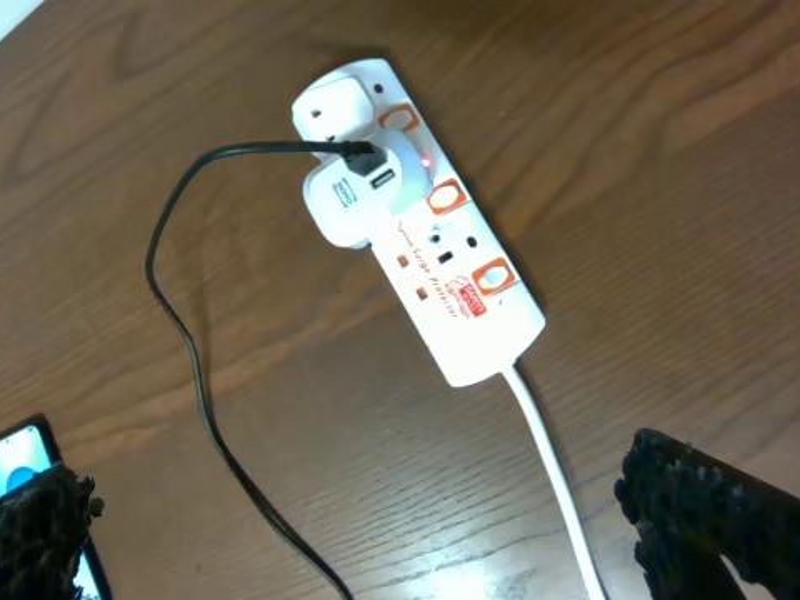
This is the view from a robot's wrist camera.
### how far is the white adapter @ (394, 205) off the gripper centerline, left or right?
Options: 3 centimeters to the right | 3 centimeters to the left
3 centimeters to the right

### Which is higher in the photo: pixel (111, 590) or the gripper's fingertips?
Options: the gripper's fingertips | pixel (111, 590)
the gripper's fingertips

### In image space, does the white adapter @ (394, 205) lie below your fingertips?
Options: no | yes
no

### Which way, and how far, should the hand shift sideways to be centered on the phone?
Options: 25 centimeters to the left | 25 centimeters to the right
25 centimeters to the left

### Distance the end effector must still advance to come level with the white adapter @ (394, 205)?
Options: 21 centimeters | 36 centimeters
21 centimeters

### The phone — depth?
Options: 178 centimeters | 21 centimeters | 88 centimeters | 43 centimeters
43 centimeters

